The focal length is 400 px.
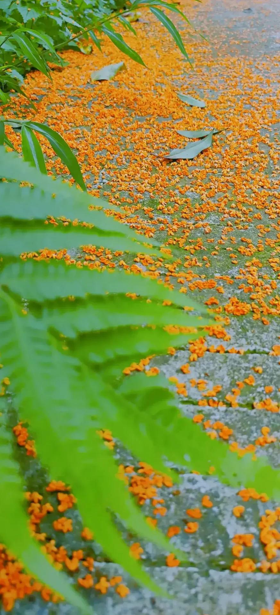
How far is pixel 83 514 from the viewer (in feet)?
0.71

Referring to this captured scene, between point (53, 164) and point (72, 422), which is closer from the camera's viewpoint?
point (72, 422)

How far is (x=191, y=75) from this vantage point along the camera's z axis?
3.40 m

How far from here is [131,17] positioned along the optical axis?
470 centimetres

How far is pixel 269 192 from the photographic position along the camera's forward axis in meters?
1.97

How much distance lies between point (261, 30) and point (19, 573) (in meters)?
5.26

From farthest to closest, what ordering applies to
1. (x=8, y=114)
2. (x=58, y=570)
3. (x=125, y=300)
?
1. (x=8, y=114)
2. (x=125, y=300)
3. (x=58, y=570)

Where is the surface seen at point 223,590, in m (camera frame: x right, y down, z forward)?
(0.17, 0.57, 0.81)

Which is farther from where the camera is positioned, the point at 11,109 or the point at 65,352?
the point at 11,109

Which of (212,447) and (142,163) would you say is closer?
(212,447)

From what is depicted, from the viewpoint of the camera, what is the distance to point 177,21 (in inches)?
186

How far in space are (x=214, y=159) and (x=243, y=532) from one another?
1.91 meters

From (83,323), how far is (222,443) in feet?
0.39

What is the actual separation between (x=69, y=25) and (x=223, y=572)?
3.81 m

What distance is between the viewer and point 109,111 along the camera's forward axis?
2.74m

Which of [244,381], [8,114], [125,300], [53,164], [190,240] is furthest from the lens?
[8,114]

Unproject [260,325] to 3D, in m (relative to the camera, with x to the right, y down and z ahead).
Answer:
(0.41, 0.06, 1.36)

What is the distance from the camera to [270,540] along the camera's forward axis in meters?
0.87

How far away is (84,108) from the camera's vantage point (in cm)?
278

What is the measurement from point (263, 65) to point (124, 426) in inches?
161

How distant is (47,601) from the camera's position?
2.61ft

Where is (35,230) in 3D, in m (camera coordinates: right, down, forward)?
(-0.08, -0.06, 0.30)

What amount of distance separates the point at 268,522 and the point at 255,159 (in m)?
1.88
